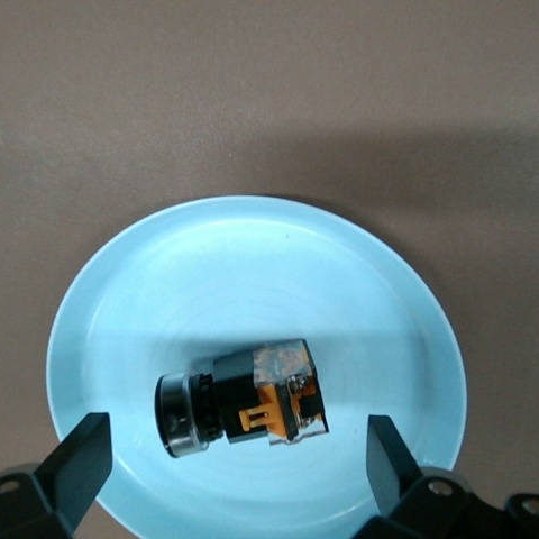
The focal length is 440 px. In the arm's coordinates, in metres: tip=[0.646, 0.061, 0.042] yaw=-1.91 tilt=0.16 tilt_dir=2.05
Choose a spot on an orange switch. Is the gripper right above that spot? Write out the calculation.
Orange switch: pixel (246, 398)
Going straight down, the gripper lands at: (242, 428)
Gap right in the picture: about 0.002 m
Gap up in the picture: about 0.012 m
Picture right, in the arm's axes = (cos(yaw), sin(yaw)) = (cos(-1.91), sin(-1.91)) = (-0.333, -0.943)
Picture up, in the arm's axes = (-sin(yaw), cos(yaw)) = (0.943, -0.333)
Move = gap right * picture right + gap up * picture up = 0.002 * (-0.333, -0.943) + 0.012 * (0.943, -0.333) = (0.011, -0.006) m
New position = tip + move = (0.646, 0.061) + (0.011, -0.006) = (0.657, 0.055) m
Distance to move = sqrt(0.011^2 + (-0.006)^2) = 0.013 m
Lined up (within 0.02 m)? 0.013 < 0.02, so yes
